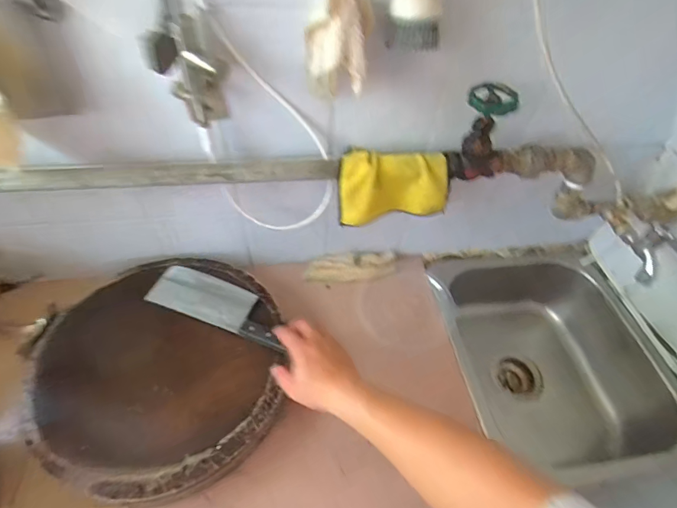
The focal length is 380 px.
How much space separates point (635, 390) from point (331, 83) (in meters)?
0.736

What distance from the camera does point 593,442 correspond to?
0.734 m

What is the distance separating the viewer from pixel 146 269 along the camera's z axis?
0.681m

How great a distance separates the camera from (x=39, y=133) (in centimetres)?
48.7

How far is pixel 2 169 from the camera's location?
0.466 m

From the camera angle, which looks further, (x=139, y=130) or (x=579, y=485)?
(x=579, y=485)

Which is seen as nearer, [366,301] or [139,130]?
[139,130]

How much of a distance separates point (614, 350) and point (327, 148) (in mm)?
658

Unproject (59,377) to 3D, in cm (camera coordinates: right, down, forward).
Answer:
(-40.2, 17.7, 55.1)

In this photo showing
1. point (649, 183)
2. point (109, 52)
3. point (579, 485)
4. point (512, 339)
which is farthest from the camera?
point (512, 339)

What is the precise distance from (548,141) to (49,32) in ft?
2.039

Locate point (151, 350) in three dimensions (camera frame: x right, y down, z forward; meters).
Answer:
(-0.291, 0.150, 0.596)

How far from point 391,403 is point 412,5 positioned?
417 millimetres

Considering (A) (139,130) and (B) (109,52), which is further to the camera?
(A) (139,130)

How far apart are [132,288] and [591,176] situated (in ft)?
2.408

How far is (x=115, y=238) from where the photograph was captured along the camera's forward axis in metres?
0.654

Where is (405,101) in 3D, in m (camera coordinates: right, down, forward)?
(0.096, -0.218, 0.551)

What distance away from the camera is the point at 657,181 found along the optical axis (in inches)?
24.78

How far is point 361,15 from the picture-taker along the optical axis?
401 mm

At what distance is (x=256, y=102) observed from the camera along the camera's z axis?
498mm

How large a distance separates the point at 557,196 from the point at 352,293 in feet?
1.236

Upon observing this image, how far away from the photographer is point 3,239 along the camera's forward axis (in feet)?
1.948

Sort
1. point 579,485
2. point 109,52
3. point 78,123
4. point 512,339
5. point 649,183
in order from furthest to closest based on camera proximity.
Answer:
1. point 512,339
2. point 579,485
3. point 649,183
4. point 78,123
5. point 109,52
